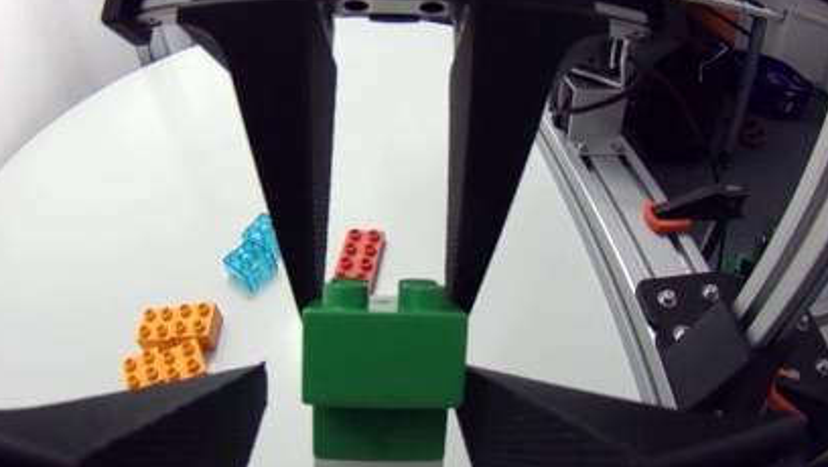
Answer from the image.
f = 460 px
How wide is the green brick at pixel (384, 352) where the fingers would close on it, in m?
0.020 m
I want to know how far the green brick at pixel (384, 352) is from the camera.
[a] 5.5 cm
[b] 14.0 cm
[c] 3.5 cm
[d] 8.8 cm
d
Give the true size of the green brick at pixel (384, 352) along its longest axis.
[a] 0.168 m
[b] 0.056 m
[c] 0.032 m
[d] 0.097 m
c
